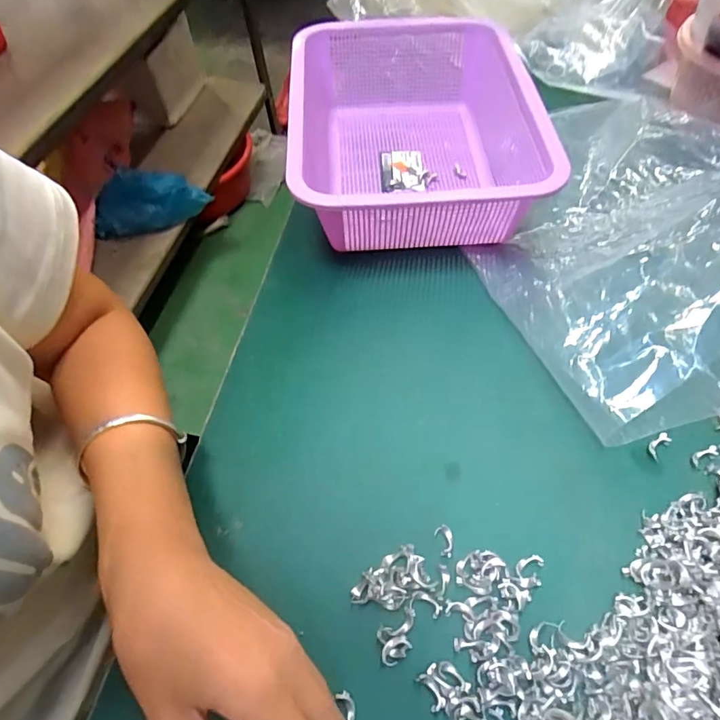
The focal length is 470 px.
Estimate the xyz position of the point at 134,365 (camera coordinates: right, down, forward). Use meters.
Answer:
(-0.147, 0.004, 0.312)

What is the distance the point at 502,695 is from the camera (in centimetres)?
24.0

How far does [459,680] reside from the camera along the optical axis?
24.6 centimetres

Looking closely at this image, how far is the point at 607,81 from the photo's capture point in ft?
1.90

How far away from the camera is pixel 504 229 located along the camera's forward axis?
0.42 meters

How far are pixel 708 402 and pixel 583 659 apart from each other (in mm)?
202

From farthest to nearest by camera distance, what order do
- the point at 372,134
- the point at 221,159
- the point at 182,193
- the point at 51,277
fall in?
the point at 221,159 → the point at 182,193 → the point at 372,134 → the point at 51,277

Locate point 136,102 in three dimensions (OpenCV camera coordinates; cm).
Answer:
(-58.9, -67.8, 130.5)

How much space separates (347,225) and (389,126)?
225 millimetres

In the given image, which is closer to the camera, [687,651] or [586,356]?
[687,651]

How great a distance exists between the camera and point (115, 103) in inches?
51.42

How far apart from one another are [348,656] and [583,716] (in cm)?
12.5

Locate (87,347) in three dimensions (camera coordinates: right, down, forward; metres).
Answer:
(-0.165, -0.007, 0.290)

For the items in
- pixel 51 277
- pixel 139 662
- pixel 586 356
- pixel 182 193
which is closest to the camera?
pixel 139 662

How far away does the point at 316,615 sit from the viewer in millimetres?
271

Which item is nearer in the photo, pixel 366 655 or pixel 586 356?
pixel 366 655

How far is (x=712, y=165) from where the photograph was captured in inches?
15.86

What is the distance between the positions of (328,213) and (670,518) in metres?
0.31

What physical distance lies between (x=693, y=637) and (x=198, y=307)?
1327mm

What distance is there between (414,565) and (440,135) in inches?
17.45

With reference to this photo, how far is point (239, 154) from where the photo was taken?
1480 millimetres

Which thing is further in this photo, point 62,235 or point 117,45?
point 117,45

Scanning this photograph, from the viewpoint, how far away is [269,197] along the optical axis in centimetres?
152.5
